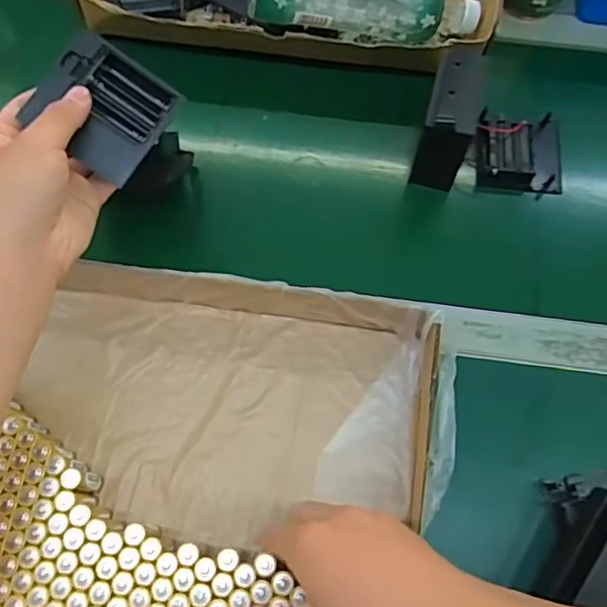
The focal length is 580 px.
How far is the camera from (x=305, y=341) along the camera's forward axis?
18.28 inches

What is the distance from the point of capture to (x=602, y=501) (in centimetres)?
38.0

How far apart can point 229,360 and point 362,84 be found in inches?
17.51

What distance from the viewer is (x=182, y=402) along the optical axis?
1.466 ft

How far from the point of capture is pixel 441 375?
454 mm

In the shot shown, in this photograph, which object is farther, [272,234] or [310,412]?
[272,234]

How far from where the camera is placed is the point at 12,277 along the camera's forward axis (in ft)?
1.100

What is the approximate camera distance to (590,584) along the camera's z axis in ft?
1.178

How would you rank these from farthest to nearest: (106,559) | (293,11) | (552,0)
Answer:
(552,0), (293,11), (106,559)

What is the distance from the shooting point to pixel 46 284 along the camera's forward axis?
1.165 ft

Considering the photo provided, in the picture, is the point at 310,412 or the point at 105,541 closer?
the point at 105,541

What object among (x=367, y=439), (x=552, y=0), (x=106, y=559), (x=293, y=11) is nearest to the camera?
(x=106, y=559)

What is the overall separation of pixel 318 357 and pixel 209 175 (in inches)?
8.76

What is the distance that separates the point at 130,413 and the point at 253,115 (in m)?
0.373

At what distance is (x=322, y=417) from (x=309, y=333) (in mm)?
68

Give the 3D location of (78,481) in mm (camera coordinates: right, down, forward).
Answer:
(-148, 117, 382)

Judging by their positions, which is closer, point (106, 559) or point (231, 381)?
point (106, 559)

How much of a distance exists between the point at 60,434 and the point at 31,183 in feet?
0.656

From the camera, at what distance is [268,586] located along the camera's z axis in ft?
1.177

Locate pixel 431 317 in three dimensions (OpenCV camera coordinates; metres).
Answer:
(0.092, 0.010, 0.421)

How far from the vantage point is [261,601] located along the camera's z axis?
356mm

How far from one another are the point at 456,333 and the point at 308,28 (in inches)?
12.78

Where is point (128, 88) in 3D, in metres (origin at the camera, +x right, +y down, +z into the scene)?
(-0.122, -0.150, 0.406)
